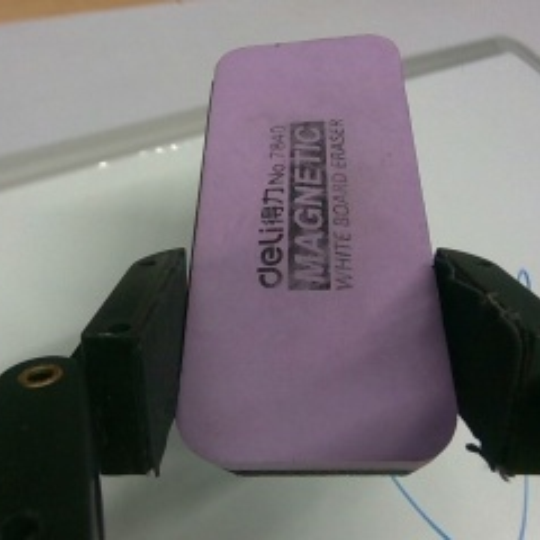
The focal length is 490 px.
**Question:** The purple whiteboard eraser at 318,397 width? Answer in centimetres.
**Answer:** 4.4

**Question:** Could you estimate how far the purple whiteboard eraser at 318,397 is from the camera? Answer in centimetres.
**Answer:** 8.1

